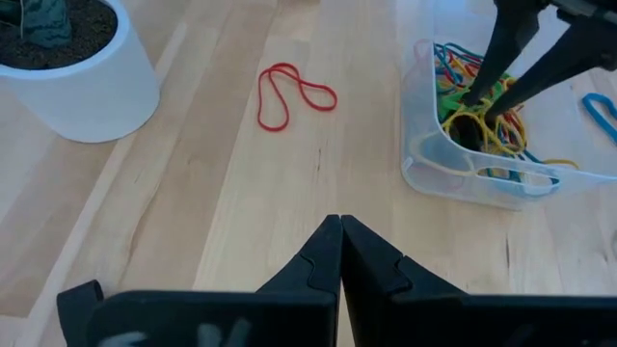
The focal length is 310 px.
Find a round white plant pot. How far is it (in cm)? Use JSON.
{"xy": [93, 97], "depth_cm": 21.7}
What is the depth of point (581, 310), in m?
0.033
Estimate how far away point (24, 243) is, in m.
0.214
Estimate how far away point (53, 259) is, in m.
0.211
